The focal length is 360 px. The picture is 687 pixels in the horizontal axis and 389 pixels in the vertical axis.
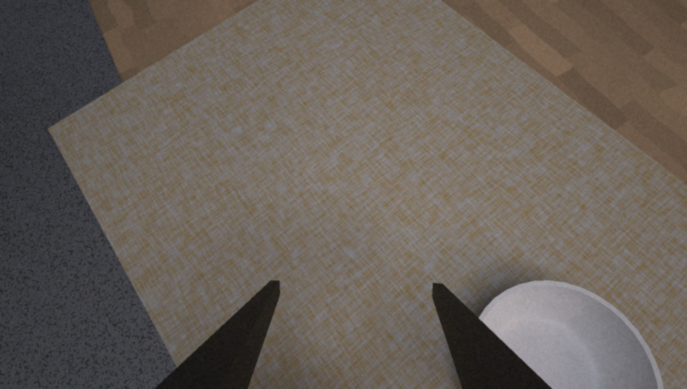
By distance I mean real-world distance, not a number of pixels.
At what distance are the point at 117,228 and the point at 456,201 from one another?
0.890 ft

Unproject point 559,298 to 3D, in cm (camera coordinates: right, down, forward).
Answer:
(14.0, 6.8, 23.3)

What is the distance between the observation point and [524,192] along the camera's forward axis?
278 millimetres

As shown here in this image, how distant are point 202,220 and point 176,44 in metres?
0.194

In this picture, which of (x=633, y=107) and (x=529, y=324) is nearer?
(x=529, y=324)

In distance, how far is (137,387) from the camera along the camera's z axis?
100.8cm

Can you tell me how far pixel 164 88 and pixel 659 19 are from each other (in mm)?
466

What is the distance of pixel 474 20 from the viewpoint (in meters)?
0.347

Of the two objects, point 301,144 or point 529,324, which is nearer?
point 529,324

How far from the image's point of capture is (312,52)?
0.344m

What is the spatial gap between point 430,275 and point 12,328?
1399 mm

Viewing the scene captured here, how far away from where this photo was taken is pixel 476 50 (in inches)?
13.03

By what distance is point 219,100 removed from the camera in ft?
1.083

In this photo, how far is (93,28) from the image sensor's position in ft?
5.061

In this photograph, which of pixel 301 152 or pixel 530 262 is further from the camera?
pixel 301 152

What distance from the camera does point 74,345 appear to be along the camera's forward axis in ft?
3.483

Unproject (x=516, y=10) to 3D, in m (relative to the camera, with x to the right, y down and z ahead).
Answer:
(0.167, -0.178, 0.348)
